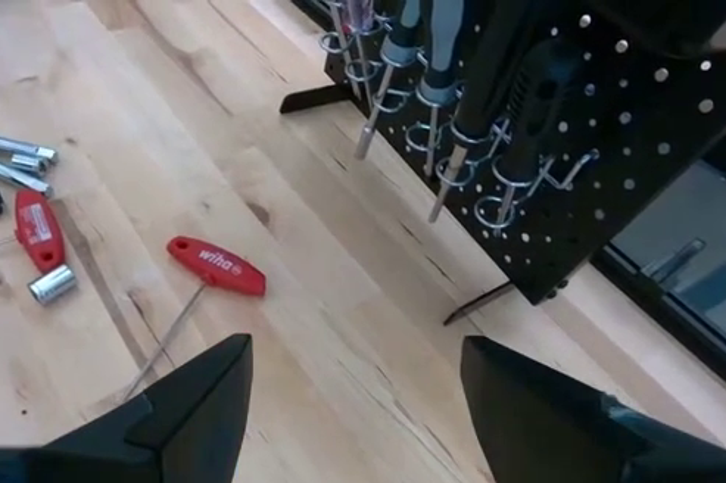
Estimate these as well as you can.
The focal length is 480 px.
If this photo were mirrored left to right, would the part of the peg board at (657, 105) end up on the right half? no
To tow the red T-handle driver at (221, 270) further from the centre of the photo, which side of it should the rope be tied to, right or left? left
